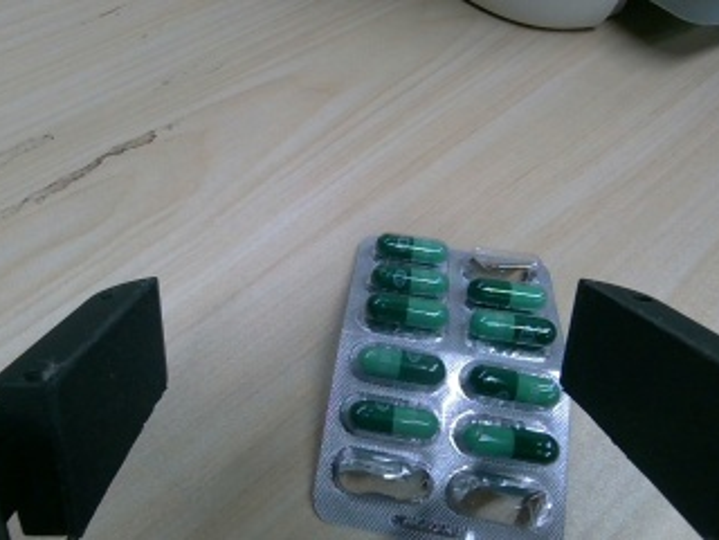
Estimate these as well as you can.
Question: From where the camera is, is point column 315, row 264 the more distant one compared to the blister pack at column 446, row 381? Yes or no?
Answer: Yes

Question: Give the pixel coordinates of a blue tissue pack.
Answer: The camera can't see the blue tissue pack from here.

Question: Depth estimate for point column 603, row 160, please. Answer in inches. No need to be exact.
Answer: 7in

